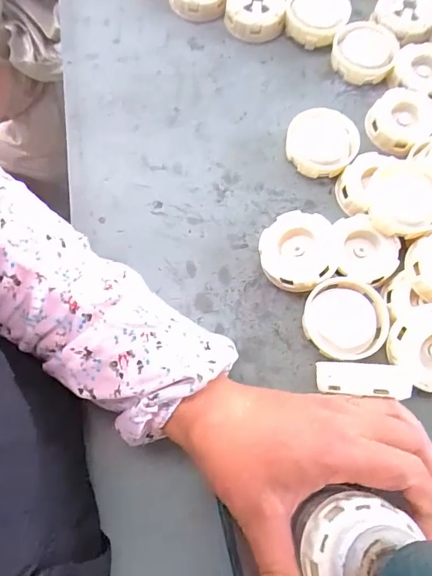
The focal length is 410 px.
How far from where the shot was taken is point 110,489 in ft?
0.97

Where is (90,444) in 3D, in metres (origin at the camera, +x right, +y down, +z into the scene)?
(-0.090, 0.112, 0.295)

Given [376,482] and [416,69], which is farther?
[416,69]

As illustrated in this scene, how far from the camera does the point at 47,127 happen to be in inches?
26.93

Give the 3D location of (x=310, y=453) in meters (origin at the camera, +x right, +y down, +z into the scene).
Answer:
(0.050, 0.089, 0.220)

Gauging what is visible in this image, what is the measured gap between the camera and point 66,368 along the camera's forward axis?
252 mm

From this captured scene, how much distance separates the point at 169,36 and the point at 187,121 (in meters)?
0.11

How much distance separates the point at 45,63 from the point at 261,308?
436 mm

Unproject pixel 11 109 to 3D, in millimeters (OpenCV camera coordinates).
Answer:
(-311, -271, 625)

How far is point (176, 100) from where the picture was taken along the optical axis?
39.7 cm

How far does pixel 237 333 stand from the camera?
330 millimetres

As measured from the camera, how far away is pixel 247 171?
0.38m

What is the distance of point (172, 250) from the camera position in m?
0.35

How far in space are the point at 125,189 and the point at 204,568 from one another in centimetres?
30.6

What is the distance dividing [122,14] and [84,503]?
0.46 m

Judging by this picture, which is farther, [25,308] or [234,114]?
[234,114]

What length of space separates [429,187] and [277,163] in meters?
0.13

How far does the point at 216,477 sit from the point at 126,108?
334 millimetres

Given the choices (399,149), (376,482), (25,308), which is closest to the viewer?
(376,482)

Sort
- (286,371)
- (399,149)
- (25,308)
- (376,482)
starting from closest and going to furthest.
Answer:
1. (376,482)
2. (25,308)
3. (286,371)
4. (399,149)

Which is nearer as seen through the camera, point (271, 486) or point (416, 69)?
point (271, 486)

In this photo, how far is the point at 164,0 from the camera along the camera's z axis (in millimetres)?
442

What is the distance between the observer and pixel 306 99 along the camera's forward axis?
0.41 metres
